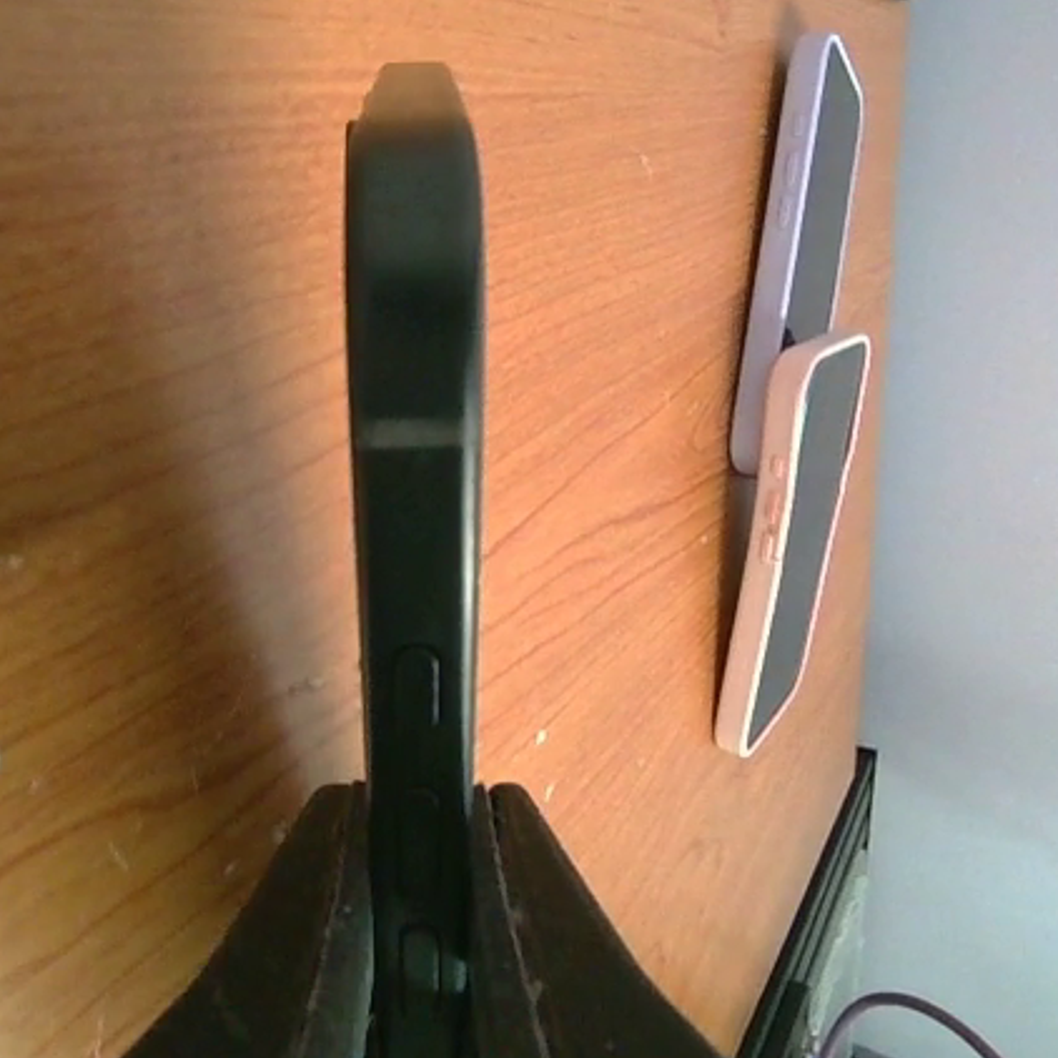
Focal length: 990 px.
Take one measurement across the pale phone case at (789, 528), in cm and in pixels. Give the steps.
Physical size: about 15.4 cm
Opposite edges: (746, 756), (827, 333)
Size in pixels = sqrt((827 - 746)^2 + (756 - 333)^2) = 431 px
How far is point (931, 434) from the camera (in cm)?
60.4
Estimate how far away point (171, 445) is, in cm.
13.0
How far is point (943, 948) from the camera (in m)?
0.708
